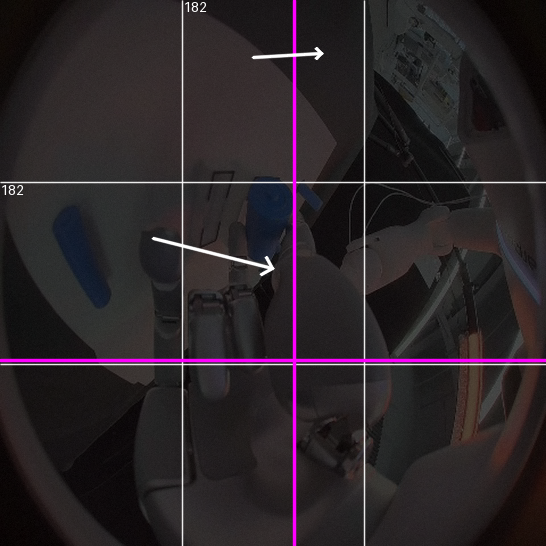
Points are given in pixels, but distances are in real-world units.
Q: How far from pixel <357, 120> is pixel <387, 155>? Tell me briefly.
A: ~0.422 m
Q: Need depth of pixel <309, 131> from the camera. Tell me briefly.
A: It's roughly 0.148 m from the lens.
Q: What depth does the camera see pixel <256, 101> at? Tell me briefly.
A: I'd estimate 0.077 m.
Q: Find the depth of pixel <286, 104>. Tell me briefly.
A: Its depth is about 0.095 m.
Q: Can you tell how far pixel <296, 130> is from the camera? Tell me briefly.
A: 0.129 m.
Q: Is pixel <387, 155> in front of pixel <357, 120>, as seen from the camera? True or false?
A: False
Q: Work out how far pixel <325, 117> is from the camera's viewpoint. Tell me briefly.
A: 0.152 m.
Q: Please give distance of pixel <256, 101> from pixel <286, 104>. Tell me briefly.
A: The distance is about 0.034 m.
